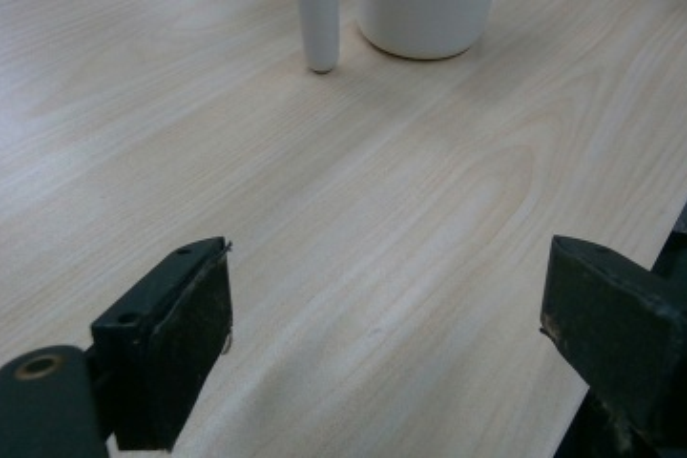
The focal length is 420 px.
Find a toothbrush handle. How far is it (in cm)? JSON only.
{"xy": [319, 33], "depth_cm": 19.1}
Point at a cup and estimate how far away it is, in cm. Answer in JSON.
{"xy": [426, 27], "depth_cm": 20.0}
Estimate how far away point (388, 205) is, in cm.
16.1
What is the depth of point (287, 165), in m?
0.173
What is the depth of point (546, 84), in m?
0.208
